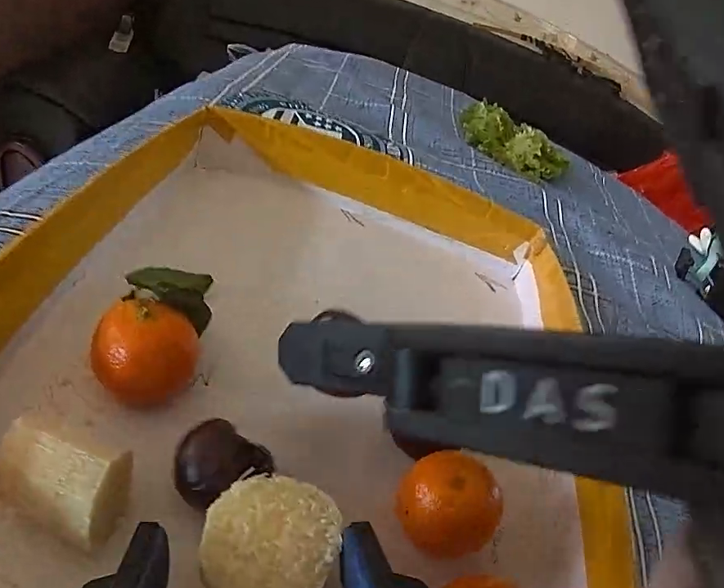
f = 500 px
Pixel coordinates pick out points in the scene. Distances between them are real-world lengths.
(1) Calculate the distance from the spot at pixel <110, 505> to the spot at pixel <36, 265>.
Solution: ~9.7cm
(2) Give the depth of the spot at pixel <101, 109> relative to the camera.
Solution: ~106.0cm
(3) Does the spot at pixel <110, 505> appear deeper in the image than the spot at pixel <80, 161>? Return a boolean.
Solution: False
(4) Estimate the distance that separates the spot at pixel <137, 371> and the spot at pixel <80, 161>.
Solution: ~19.0cm
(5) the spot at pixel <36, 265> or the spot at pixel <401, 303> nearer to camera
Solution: The spot at pixel <36, 265>
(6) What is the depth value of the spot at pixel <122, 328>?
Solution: ~14.3cm
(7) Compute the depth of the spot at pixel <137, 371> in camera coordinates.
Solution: ~14.2cm
